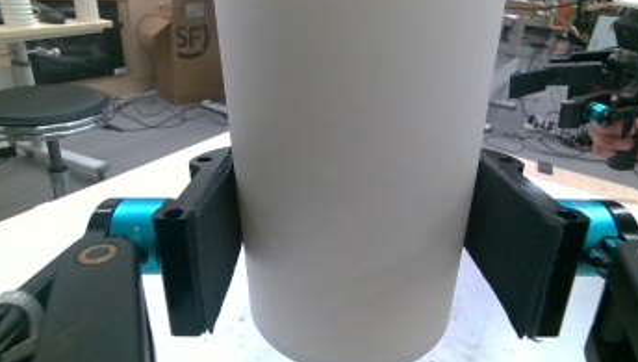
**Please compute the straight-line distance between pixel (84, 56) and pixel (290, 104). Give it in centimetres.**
roughly 282.0 cm

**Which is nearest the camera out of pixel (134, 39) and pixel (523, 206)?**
pixel (523, 206)

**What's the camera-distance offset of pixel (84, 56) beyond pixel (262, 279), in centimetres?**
roughly 230.2 cm

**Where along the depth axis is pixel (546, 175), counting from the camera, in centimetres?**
roughly 60.9 cm

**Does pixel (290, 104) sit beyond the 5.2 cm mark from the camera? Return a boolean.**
true

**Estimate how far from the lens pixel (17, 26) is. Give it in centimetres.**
roughly 120.3 cm

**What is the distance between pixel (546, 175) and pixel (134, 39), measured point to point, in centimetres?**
roughly 261.9 cm

